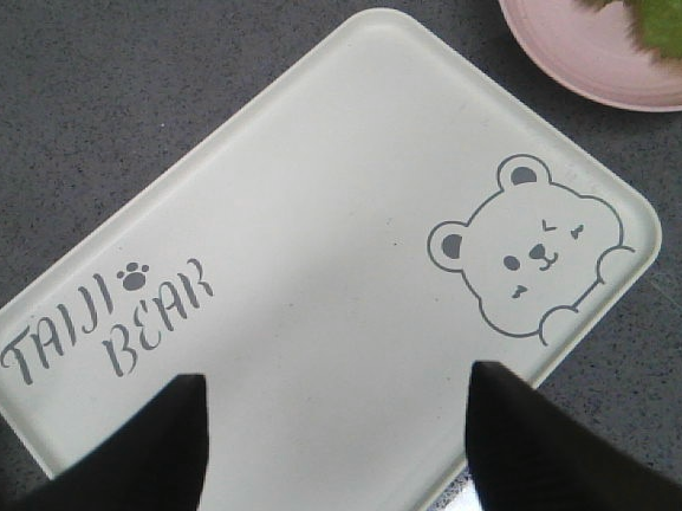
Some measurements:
- If a hook dragged the winking bear drawing horizontally until it reached the nearer side edge of the picture, would it move right or left?
- Right.
- Which way, left or right, should a helper shove the winking bear drawing, as seen by the camera, so the gap between it and the gripper grows?
- Right.
- Compared with the left side of the image, does the right side show less or more of the pink plate at (582, 46)?
- More.
